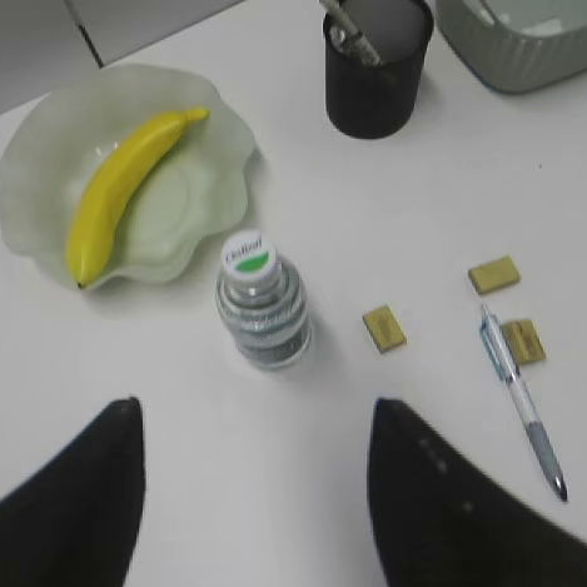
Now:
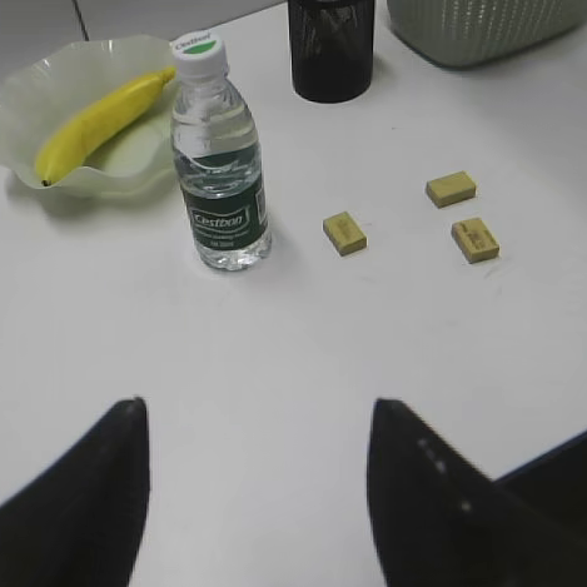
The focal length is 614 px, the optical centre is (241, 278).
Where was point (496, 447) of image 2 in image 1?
hidden
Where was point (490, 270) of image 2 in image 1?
[526, 379]
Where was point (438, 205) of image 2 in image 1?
[480, 292]
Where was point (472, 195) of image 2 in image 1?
[516, 282]
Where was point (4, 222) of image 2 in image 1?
[40, 297]
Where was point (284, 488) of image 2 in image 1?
out of view
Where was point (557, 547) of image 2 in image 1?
on the gripper
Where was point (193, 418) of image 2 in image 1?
[251, 540]
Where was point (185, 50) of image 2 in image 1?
[239, 265]
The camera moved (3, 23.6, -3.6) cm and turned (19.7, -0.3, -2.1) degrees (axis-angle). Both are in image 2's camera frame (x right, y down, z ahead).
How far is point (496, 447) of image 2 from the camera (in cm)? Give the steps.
Same point in image 1: hidden, so can't triangulate
Depth ≈ 35.5 cm
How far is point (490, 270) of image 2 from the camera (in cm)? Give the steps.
Same point in image 1: (526, 379)
Lens distortion: small
Corrected for the turn = (526, 379) rotated by (-19.7, 0.3, 2.1) degrees = (559, 632)
Parallax in y = 632 - 270 = 362 px
Pixels from centre = 632 - 278 = 354 px
Depth = (focal length × move down - pixels from centre × move ahead) / parallax = (614 × 23.6 - 354 × (-3.6)) / 362 = (14490.4 - (-1274.4)) / 362 = 15764.8 / 362 = 43.5 cm
